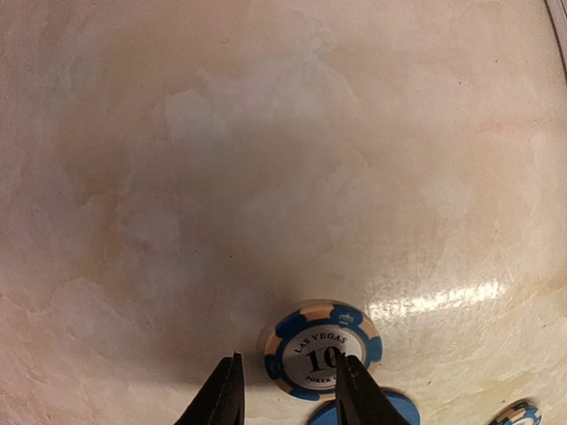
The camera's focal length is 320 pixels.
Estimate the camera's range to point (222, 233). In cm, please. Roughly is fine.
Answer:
9
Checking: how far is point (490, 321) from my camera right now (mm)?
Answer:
98
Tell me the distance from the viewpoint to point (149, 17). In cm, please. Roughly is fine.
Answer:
8
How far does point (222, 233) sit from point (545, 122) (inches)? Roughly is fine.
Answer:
5
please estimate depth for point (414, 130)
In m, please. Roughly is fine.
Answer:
0.09
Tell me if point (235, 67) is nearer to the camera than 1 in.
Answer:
No
